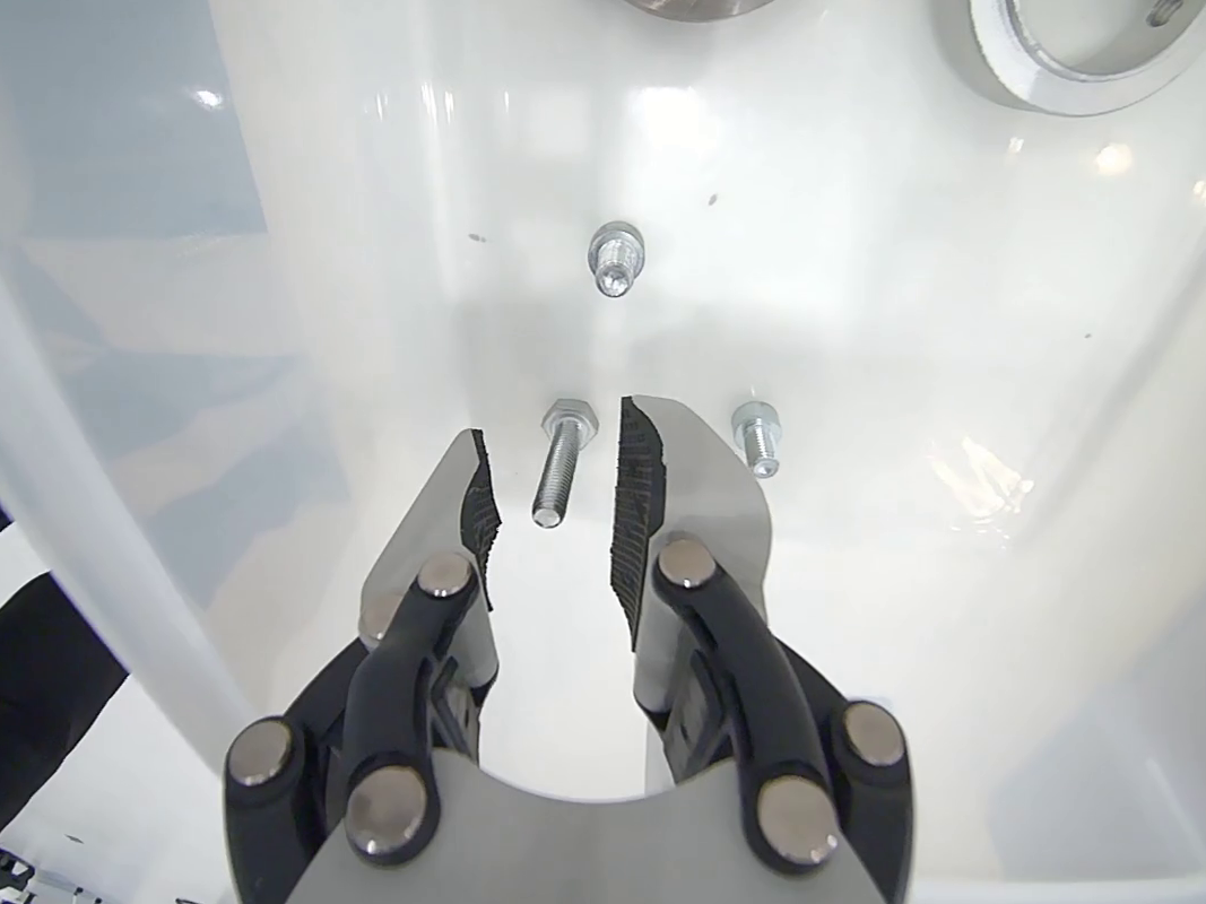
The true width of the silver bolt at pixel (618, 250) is 1.2 centimeters.
